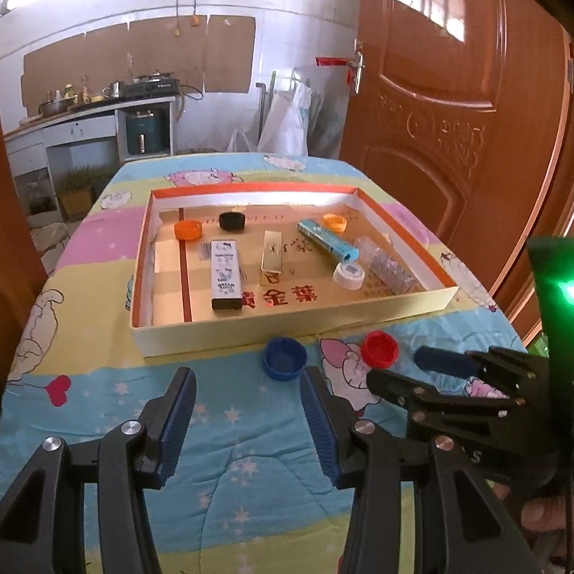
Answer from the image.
If you removed whichever of the red cap at (380, 348) or the blue cap at (284, 358) is further left in the image, which would remain?
The red cap.

Relative to the red cap at (380, 348), is the camera's pointing error a rightward one?
No.

